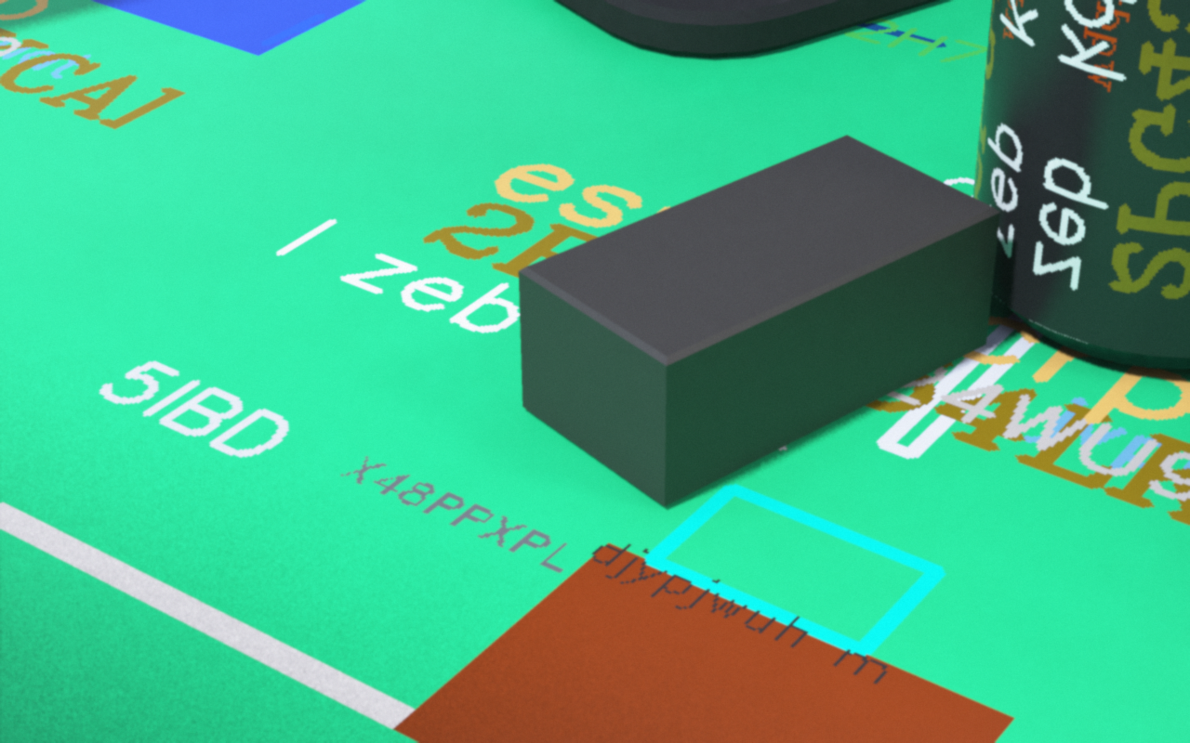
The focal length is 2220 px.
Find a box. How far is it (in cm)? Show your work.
Position in the image: (754, 314)
Opposite edges: (531, 412), (999, 220)
Size in pixels = √((999 - 531)² + (412 - 220)²) = 506 px
Actual size ≈ 7.7 cm
Depth = focal length · actual size / size in pixels = 2220 · 7.7 / 506 = 33.8 cm
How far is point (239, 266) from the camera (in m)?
0.38
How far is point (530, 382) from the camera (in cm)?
33.4
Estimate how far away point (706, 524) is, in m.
0.32
